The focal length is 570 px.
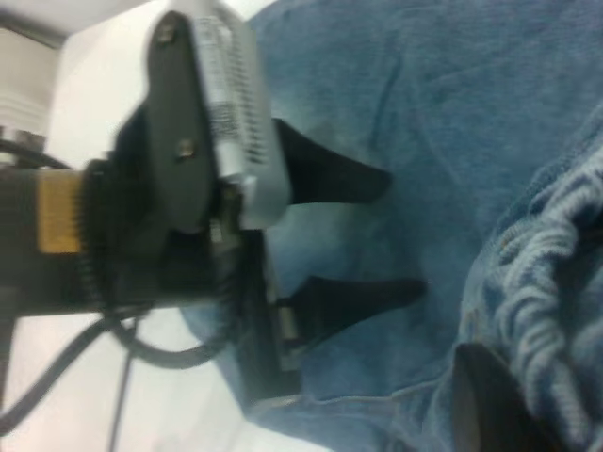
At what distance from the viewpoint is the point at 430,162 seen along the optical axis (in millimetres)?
281

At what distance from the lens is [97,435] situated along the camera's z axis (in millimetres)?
577

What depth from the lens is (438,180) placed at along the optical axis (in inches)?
10.81

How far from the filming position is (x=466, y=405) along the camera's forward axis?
0.10 metres

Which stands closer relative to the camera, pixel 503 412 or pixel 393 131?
pixel 503 412

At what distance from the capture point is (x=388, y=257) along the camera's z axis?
0.950 ft

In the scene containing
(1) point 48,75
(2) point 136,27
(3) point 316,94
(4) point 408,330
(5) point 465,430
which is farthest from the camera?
(1) point 48,75

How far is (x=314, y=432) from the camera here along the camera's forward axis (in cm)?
30.2

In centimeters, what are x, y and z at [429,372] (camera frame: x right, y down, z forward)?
(5.8, 6.2, 25.4)

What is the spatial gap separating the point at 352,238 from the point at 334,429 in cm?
9.8

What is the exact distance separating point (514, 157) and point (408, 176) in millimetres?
54

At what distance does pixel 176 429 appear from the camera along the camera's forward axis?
1.525ft

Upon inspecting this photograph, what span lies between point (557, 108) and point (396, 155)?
82 mm

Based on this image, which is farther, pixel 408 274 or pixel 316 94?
pixel 316 94

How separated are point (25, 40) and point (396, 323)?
86.5 cm

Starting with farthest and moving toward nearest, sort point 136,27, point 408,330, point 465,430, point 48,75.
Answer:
point 48,75, point 136,27, point 408,330, point 465,430

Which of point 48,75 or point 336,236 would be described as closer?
point 336,236

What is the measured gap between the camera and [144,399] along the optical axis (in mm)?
511

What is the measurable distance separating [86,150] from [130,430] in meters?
0.35

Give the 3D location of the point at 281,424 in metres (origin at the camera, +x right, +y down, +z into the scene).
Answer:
(-0.009, 0.108, 0.323)

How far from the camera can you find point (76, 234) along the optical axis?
21.5 centimetres

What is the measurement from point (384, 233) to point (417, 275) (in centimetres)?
3.2

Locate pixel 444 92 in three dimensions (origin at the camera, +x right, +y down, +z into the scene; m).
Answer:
(0.072, -0.068, 0.284)
